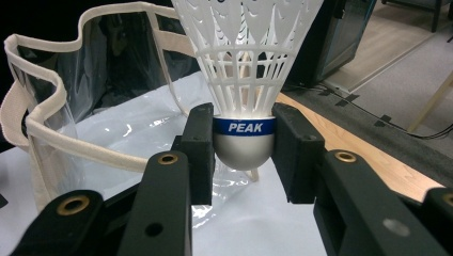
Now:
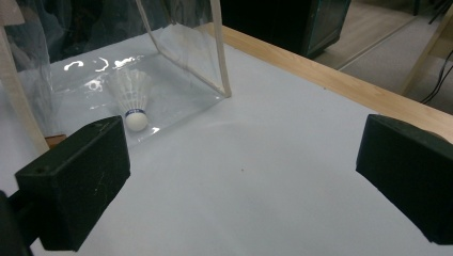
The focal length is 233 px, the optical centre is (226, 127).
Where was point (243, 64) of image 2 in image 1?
hidden
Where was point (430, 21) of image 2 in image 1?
[448, 40]
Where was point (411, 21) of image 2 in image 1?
[429, 39]
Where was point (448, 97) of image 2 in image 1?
out of view
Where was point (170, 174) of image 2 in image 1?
out of view
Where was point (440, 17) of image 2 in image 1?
out of view
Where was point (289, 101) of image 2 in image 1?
hidden
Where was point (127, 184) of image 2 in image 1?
out of view
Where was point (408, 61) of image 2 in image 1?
[425, 83]
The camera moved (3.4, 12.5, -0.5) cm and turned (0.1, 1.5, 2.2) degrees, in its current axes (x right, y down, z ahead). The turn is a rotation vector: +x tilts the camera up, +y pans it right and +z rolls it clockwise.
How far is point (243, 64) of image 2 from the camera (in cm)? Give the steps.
Same point in image 1: hidden, so can't triangulate
Depth: about 41.9 cm
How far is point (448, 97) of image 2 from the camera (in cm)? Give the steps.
Same point in image 1: out of view, so can't triangulate
Depth: about 141.9 cm
